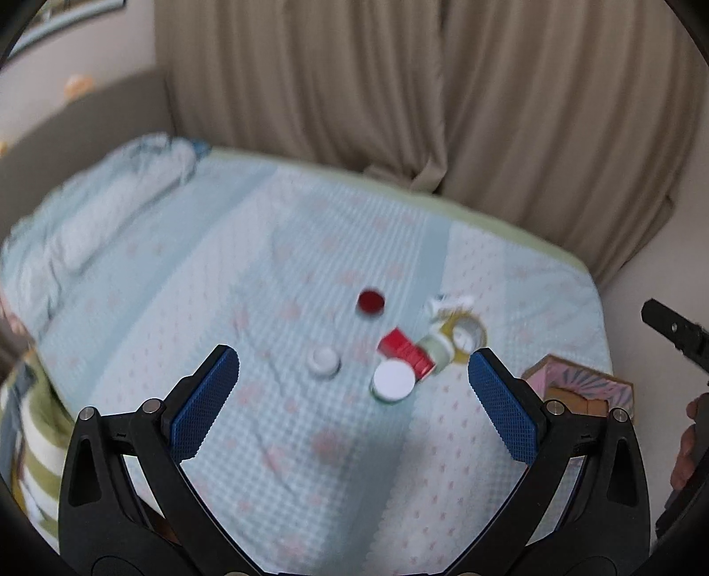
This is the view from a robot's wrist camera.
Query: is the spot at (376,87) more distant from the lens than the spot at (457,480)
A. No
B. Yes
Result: B. Yes
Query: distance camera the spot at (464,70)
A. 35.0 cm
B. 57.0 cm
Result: B. 57.0 cm
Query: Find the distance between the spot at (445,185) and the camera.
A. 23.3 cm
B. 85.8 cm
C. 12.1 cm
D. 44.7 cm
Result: B. 85.8 cm
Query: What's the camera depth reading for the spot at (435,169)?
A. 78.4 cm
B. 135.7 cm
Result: A. 78.4 cm
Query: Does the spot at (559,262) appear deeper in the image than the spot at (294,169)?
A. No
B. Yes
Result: A. No
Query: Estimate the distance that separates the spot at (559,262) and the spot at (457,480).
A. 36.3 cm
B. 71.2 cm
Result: B. 71.2 cm
